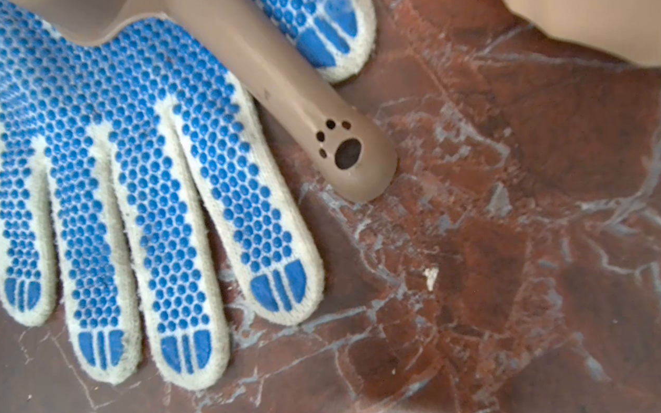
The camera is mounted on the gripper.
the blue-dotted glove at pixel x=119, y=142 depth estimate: 13.5 cm
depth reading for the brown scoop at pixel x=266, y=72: 10.9 cm
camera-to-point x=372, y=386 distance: 10.9 cm
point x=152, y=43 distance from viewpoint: 13.1 cm
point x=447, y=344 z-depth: 10.2 cm
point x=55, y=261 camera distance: 14.7 cm
